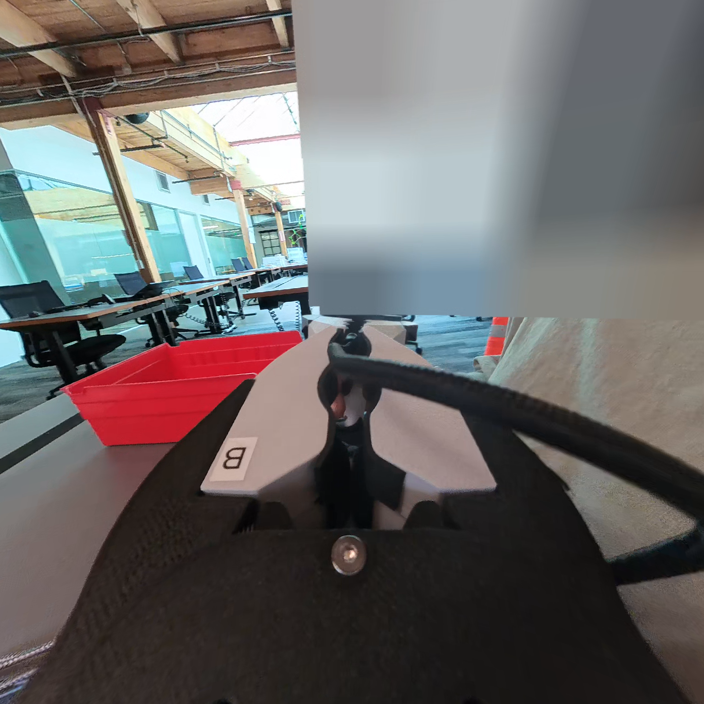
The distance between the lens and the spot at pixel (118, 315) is 91 inches.
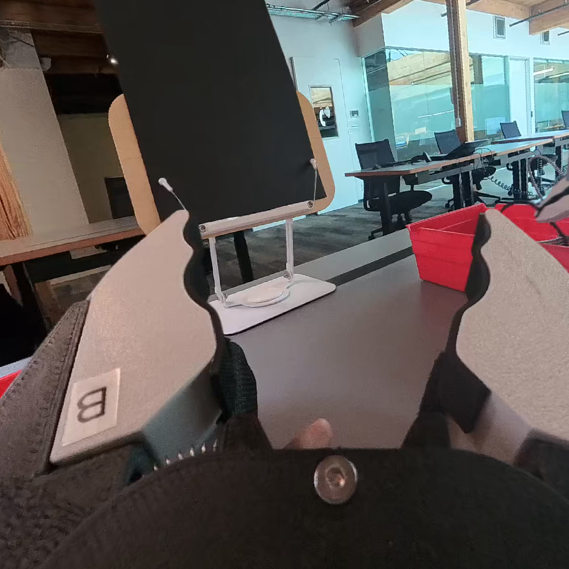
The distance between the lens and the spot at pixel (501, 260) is 3 inches.
